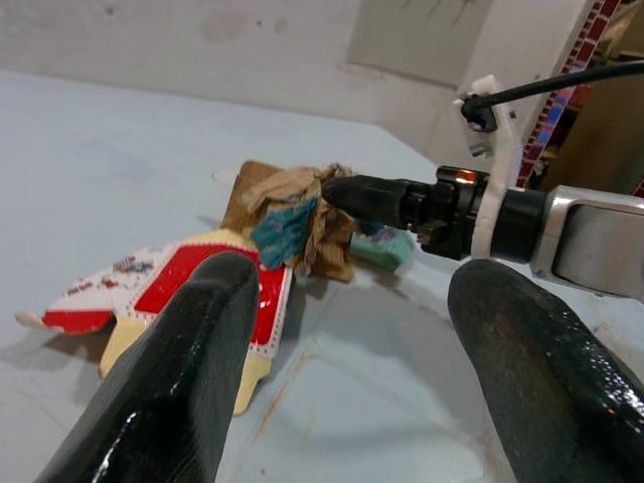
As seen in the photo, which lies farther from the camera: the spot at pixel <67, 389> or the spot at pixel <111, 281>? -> The spot at pixel <111, 281>
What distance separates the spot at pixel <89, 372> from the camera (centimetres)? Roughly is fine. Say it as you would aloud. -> Nineteen centimetres
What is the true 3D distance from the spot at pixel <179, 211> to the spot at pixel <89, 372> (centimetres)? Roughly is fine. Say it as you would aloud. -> Eighteen centimetres
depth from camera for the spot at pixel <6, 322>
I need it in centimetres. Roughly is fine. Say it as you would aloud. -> Twenty centimetres
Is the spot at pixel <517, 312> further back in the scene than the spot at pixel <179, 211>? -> No
